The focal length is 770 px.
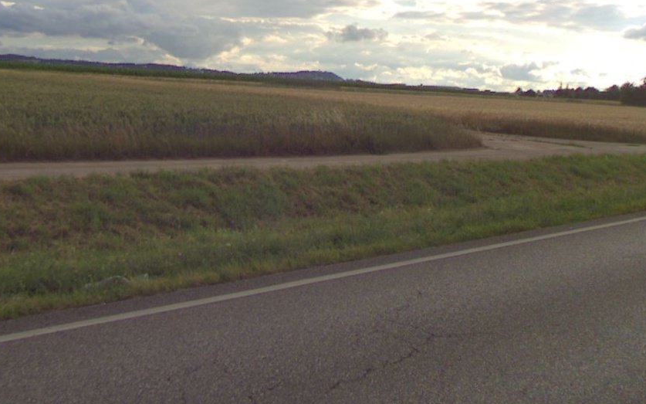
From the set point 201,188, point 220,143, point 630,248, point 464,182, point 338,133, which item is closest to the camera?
point 630,248

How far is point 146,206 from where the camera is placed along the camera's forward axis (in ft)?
34.7

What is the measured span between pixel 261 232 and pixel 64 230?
247cm

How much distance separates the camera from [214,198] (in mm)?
11587

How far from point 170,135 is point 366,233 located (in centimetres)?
786

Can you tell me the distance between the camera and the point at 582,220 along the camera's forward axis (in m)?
11.1

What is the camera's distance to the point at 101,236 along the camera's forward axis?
8.99m

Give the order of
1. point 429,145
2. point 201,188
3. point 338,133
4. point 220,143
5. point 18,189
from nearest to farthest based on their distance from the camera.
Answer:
point 18,189
point 201,188
point 220,143
point 338,133
point 429,145

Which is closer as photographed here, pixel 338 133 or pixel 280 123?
pixel 280 123

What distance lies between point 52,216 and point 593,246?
6450mm

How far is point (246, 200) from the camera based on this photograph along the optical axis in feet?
38.7

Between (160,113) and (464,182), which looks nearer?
(464,182)

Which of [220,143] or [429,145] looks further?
[429,145]

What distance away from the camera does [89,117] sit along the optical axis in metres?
15.9

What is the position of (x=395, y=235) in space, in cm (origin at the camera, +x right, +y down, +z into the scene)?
(85, 37, 937)

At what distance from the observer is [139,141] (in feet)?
51.1

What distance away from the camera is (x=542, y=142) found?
28.4 metres

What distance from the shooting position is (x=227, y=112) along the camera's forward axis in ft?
66.7

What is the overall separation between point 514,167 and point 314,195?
22.2 feet

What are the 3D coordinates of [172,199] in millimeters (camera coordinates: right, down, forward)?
(-2196, -28, 11022)

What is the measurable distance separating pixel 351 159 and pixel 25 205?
9.38 m

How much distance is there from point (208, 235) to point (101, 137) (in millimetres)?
6651

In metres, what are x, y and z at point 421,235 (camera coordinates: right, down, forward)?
(1.10, 0.35, 9.01)
